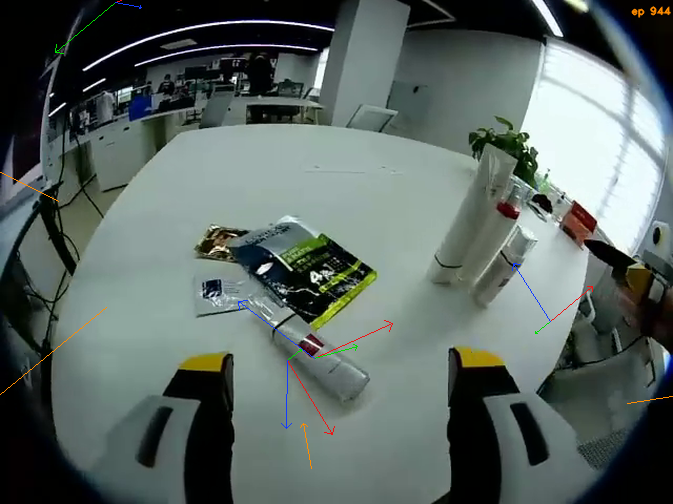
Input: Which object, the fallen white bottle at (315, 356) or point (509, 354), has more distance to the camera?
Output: Point (509, 354).
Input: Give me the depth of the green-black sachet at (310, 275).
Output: Around 24.8 centimeters.
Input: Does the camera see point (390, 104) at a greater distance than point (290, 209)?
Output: Yep.
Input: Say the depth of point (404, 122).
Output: Around 304.7 centimeters.
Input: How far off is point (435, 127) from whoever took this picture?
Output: Around 256.8 centimeters.
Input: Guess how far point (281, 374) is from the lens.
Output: Around 16.3 centimeters.
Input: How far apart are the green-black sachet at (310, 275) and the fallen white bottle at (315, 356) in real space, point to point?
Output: Around 10.8 centimeters.
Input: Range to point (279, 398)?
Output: Around 14.7 centimeters.
